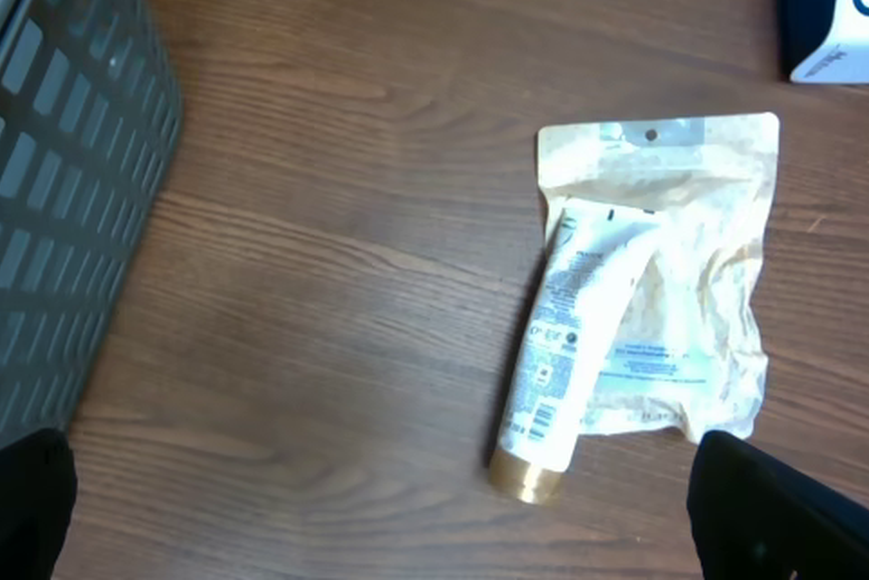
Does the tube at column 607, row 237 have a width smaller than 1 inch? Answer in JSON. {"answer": false}
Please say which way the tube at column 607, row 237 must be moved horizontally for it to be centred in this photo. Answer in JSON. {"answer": "left"}
